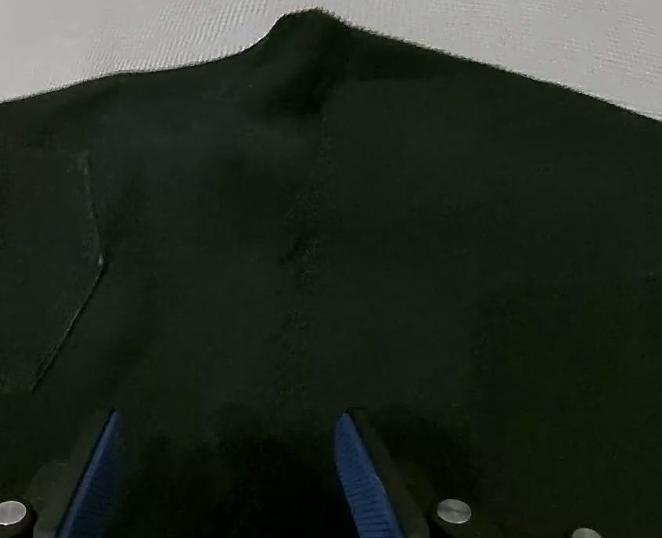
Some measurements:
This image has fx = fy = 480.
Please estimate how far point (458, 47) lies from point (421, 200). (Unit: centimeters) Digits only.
8.6

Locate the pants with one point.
(388, 264)

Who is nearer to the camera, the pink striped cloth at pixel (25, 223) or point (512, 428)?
not visible

